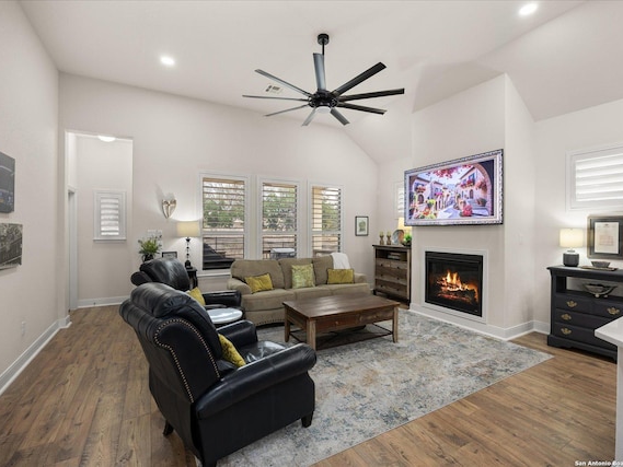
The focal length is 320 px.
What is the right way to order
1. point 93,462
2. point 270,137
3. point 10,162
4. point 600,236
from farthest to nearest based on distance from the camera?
1. point 270,137
2. point 600,236
3. point 10,162
4. point 93,462

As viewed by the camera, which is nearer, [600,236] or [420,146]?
[600,236]

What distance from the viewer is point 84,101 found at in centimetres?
481

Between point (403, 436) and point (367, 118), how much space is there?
5494 mm

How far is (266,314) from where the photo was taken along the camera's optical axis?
14.7 feet

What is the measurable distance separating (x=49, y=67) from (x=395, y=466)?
19.0 ft

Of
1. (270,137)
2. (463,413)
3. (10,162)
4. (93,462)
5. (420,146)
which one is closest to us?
(93,462)

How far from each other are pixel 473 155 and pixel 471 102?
2.50 ft

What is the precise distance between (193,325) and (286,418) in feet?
3.05

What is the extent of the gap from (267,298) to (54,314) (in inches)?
112

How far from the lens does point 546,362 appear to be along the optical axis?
3.25m

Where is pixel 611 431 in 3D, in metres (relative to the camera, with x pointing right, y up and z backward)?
(2.06, -1.36, -2.11)

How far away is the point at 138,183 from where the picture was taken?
5.25 m

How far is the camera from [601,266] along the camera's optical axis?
11.5ft

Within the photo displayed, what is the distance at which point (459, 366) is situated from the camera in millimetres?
3161

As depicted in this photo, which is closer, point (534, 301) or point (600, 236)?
point (600, 236)

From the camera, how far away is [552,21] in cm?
323

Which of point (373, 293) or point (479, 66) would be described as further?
point (373, 293)

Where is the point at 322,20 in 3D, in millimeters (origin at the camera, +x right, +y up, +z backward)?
(122, 2271, -3349)

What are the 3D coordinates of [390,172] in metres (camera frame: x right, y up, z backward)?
(1.77, 1.37, -6.98)

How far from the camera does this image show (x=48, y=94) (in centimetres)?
417

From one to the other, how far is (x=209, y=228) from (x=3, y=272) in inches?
118

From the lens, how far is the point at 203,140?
5.68m
